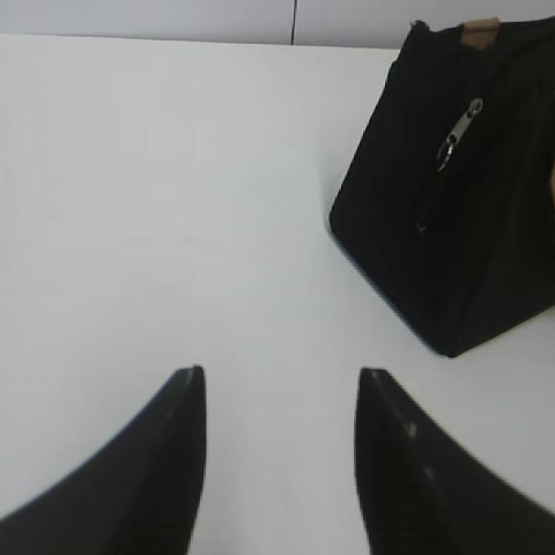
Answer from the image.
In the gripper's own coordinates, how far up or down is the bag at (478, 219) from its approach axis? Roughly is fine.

It's 3 centimetres down.

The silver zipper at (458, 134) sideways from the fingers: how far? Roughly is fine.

My estimate is 11 centimetres to the right.

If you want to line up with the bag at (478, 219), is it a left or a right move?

Hmm, right.

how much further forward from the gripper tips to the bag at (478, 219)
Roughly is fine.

Roughly 23 centimetres.

